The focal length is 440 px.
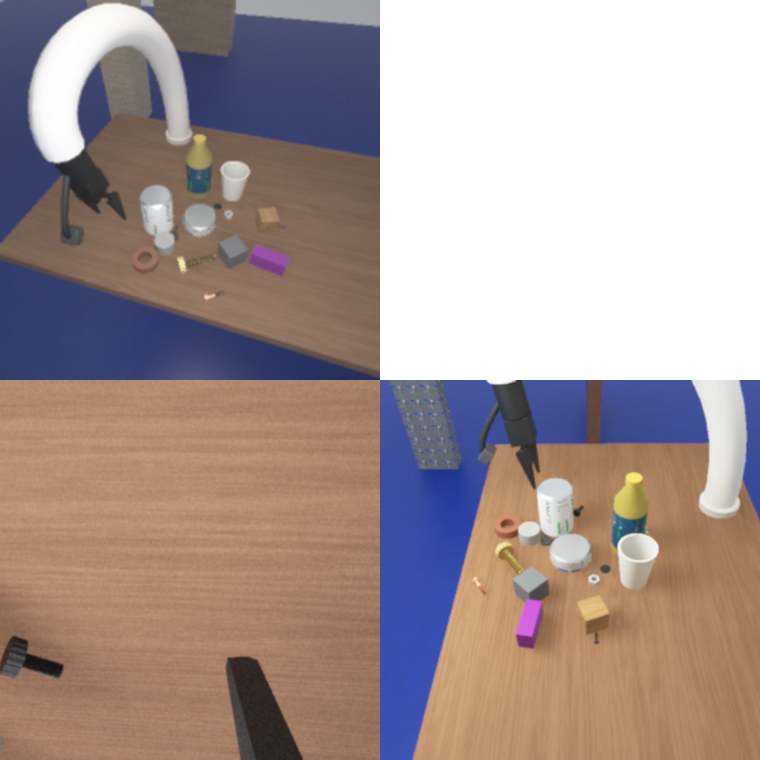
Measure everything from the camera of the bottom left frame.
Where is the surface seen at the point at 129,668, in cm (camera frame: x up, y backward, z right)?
(-5.3, -23.5, -3.3)

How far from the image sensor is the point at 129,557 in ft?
0.535

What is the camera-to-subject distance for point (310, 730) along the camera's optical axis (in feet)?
0.981

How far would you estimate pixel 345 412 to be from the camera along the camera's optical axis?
0.119 metres

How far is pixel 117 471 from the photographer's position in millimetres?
132

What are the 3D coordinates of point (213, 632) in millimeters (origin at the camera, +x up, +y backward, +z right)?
(-29, -205, 11)

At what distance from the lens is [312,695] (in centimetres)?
25.5

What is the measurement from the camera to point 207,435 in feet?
0.404

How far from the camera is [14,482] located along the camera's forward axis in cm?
13.5

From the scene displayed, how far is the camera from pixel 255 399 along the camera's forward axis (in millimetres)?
115

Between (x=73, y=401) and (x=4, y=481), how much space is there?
0.126 ft

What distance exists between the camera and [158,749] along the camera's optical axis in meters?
0.343

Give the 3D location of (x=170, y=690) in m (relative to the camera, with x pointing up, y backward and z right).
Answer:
(-0.070, -0.256, -0.012)

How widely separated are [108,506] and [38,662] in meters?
0.106
